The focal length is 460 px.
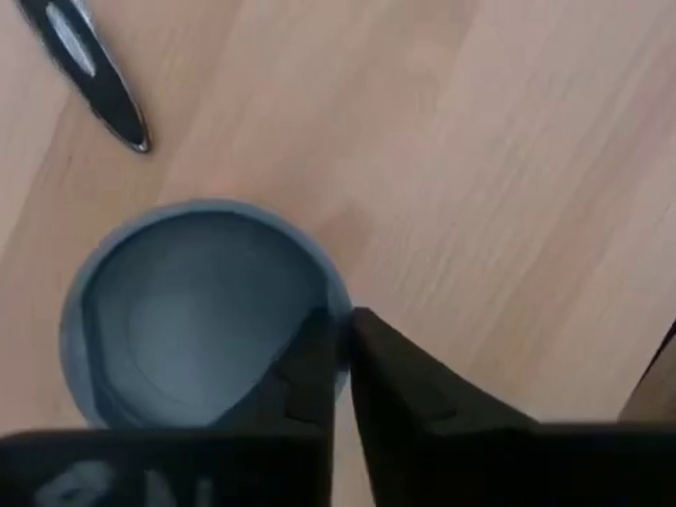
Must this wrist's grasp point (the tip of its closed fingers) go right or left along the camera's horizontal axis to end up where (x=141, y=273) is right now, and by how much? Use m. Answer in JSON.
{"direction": "left", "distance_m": 0.051}

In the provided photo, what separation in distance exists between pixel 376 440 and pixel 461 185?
10.7 centimetres

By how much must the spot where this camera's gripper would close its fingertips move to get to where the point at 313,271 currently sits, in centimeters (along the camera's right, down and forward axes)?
(-0.8, -1.4, 0.7)

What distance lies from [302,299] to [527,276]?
0.096 metres

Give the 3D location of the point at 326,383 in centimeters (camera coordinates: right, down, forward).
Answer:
(-0.2, 1.9, 6.8)

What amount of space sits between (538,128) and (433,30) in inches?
1.99

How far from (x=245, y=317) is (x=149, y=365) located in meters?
0.028

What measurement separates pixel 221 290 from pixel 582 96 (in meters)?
0.141

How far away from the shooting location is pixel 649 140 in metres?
0.173

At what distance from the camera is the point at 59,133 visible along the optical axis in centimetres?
17.8

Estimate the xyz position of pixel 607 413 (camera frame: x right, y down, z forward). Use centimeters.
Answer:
(10.6, 6.3, 18.9)

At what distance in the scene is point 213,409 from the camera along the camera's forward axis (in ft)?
0.387

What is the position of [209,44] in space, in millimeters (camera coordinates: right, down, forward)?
(-53, -86, 183)

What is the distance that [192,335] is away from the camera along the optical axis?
0.117m

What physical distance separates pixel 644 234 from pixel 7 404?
27.2 centimetres

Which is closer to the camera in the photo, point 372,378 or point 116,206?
point 372,378

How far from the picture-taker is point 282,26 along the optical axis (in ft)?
0.479

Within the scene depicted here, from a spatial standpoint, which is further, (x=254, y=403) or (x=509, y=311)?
(x=509, y=311)

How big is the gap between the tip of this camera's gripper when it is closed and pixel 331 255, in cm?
5.4

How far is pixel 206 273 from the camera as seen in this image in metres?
0.116

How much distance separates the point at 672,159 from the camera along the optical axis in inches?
6.93

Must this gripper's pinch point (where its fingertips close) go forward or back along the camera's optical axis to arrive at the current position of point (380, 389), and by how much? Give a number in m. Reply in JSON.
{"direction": "back", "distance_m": 0.033}

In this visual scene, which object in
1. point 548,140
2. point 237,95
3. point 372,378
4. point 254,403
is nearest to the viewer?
point 254,403

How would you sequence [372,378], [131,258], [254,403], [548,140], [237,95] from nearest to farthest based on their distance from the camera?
[254,403] < [372,378] < [131,258] < [237,95] < [548,140]

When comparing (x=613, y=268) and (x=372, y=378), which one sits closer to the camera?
(x=372, y=378)

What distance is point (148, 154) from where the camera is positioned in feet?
0.608

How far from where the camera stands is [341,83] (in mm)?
152
